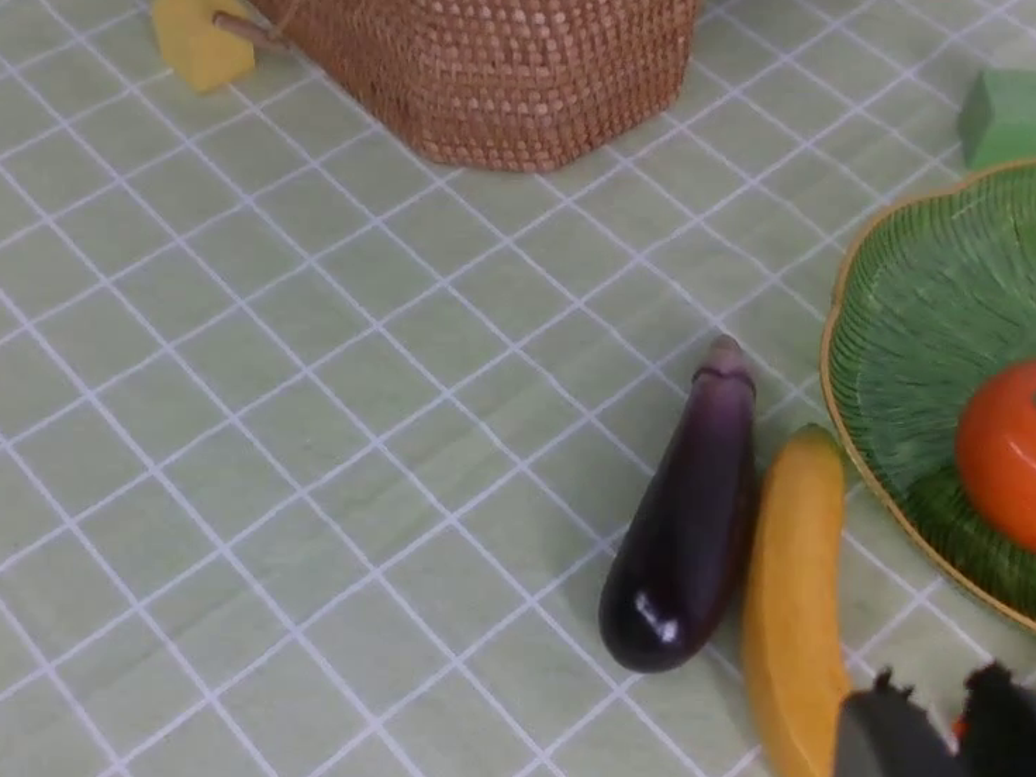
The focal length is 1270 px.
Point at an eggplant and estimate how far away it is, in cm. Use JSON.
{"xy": [683, 553], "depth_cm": 46.9}
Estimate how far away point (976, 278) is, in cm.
57.7
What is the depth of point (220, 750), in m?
0.462
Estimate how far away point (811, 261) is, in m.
0.595
